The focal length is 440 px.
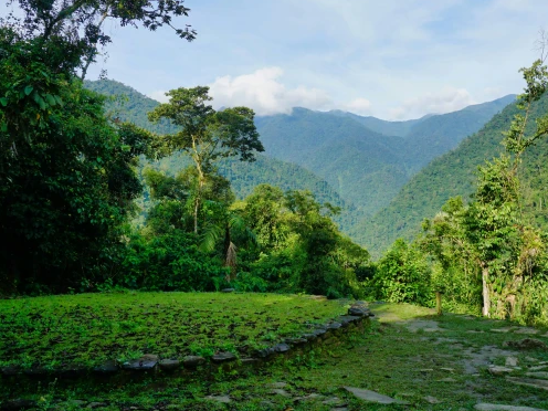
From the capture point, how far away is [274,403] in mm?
3822

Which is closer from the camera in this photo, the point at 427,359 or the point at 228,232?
the point at 427,359

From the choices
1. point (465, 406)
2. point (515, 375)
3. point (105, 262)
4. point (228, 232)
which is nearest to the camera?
point (465, 406)

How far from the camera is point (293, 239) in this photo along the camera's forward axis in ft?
64.2

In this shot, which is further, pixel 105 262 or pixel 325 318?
pixel 105 262

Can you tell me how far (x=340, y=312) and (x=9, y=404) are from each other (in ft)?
19.0

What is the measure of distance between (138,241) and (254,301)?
14.7 feet

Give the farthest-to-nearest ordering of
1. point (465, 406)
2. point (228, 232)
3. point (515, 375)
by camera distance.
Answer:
point (228, 232) > point (515, 375) > point (465, 406)

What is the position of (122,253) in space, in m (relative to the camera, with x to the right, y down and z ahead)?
(-3.60, 1.13, 11.28)

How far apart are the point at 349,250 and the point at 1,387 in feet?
56.5

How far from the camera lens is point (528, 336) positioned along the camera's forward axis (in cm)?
753

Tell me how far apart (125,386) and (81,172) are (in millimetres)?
6881

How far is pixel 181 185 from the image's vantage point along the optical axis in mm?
28873

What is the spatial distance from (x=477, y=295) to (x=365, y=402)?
14.0 m

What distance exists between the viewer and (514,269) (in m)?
12.7

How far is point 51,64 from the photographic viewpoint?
1400 centimetres

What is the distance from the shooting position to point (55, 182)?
9.30 meters

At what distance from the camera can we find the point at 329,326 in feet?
21.7

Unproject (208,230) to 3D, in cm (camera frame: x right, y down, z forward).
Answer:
(-184, 70, 1319)

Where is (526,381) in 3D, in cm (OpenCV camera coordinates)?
(280, 195, 475)

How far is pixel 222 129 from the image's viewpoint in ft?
97.0

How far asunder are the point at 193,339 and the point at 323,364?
1.64m

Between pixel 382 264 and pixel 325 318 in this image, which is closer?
pixel 325 318
